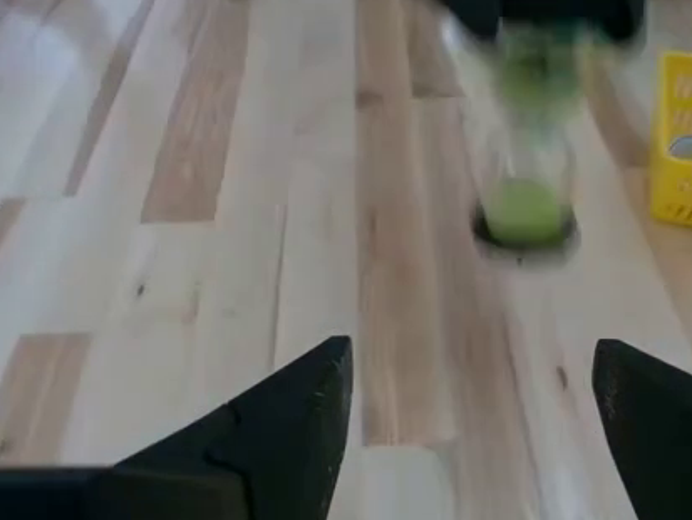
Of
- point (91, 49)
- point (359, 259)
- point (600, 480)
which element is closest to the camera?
point (600, 480)

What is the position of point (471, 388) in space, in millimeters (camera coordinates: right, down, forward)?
(63, 64, 265)

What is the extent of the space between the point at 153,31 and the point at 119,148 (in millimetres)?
148

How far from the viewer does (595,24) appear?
0.570 feet

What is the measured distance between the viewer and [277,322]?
0.978 ft

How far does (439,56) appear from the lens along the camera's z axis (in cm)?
44.2

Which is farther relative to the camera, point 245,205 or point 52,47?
point 52,47

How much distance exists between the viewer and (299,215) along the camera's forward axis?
0.34 metres

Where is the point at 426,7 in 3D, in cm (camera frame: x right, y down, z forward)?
(7.3, -22.7, 48.9)

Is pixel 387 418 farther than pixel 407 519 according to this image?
Yes

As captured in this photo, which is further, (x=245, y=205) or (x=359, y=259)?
(x=245, y=205)

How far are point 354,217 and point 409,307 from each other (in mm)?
74

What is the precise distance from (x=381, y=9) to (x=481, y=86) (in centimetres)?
13.9

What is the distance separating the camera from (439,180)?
35.5cm

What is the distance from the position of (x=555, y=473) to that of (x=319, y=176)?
0.748 ft

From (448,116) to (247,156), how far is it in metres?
0.14

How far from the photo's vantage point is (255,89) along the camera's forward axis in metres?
0.43

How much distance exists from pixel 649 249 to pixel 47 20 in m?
0.51

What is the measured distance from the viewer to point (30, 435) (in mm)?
272

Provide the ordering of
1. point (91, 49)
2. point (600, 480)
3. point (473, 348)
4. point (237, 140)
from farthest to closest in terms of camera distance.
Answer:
point (91, 49)
point (237, 140)
point (473, 348)
point (600, 480)

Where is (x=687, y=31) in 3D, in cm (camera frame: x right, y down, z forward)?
(30.2, -20.4, 44.7)

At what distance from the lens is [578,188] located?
342mm

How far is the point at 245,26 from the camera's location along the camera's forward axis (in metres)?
0.48
